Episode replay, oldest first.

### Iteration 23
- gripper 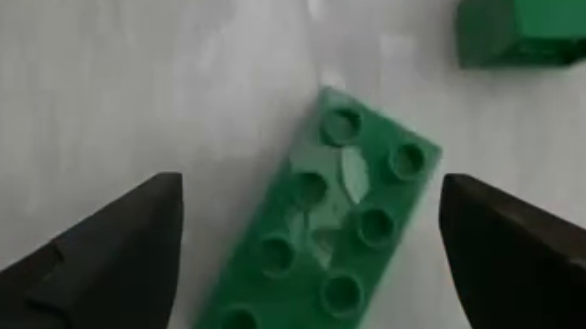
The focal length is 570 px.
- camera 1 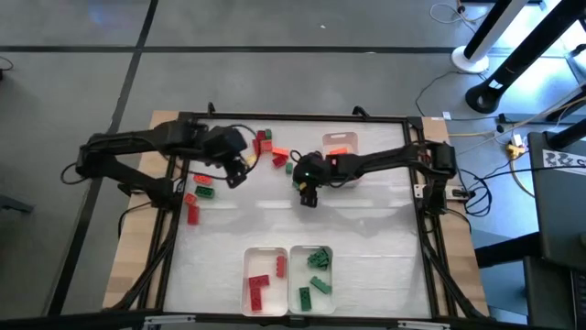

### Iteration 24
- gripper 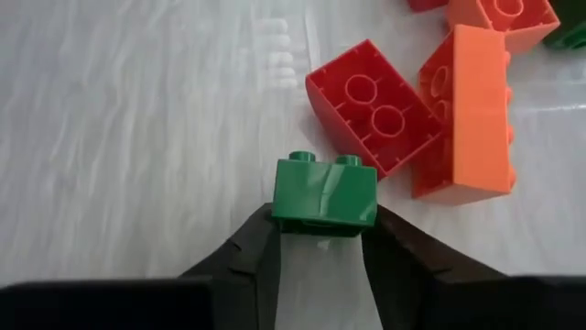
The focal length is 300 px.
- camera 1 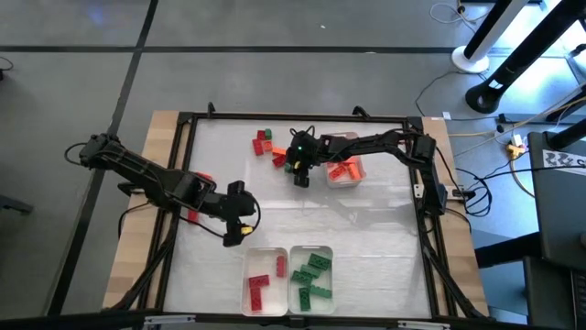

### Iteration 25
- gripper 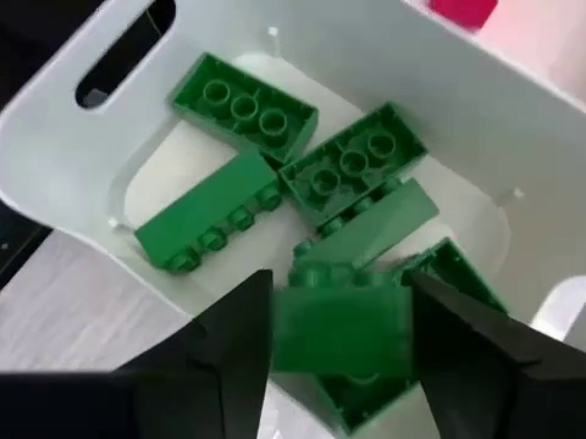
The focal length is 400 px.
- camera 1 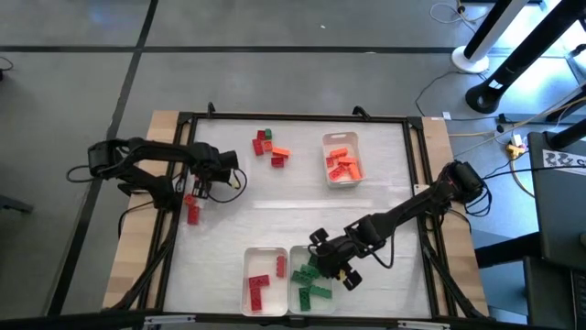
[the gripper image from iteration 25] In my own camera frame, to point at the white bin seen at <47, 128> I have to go up.
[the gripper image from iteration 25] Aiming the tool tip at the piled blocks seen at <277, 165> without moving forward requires 2 cm left and 1 cm up.
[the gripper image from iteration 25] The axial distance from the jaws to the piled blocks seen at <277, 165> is 9 cm.
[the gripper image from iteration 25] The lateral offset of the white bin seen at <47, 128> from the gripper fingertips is 10 cm left.
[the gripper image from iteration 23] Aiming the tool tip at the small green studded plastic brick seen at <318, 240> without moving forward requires 0 cm right and 2 cm down.
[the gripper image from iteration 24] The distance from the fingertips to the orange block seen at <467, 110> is 6 cm.
